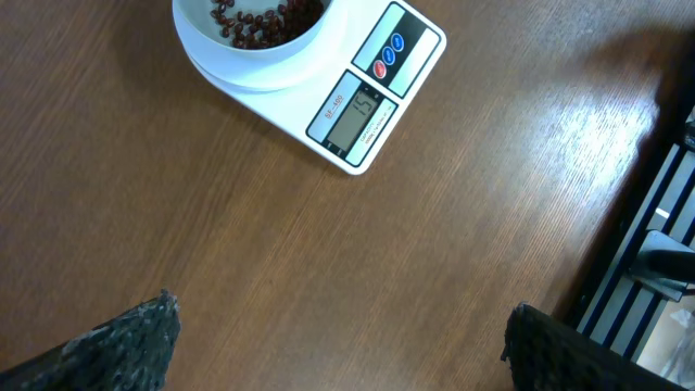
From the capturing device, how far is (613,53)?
333 millimetres

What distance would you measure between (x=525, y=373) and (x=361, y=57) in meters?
0.275

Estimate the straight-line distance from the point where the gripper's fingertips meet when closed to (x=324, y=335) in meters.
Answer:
0.240

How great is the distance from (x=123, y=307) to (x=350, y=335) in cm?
20.5

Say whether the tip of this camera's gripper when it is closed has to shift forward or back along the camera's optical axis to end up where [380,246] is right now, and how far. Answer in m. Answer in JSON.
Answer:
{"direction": "forward", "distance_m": 0.226}

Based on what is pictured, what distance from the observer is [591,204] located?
327 mm

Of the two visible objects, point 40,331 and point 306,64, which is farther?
point 40,331

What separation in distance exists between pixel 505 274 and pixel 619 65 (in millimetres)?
228

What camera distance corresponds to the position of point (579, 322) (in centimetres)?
30.8

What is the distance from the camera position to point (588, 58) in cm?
33.3

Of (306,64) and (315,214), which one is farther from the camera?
(315,214)

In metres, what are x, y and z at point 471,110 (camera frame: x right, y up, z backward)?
(0.115, 0.080, -0.328)

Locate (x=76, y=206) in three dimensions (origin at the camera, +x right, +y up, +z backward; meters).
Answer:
(-0.247, -0.010, -0.317)

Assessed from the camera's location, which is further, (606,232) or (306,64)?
(606,232)

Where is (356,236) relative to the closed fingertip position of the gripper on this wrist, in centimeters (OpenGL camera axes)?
(0.9, -0.2, -22.6)

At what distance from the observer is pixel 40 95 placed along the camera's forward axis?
321 millimetres

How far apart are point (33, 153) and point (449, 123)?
38.2 cm

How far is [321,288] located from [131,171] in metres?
0.203

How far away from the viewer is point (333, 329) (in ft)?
1.040

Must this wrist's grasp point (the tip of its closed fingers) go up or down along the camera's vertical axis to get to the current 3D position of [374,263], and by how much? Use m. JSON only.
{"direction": "down", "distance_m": 0.027}

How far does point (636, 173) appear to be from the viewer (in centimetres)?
32.9

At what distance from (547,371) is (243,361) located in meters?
0.292

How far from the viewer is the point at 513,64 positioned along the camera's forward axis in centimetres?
33.1

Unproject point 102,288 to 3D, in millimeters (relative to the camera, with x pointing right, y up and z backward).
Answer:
(-221, -83, -314)

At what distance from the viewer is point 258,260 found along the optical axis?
318mm
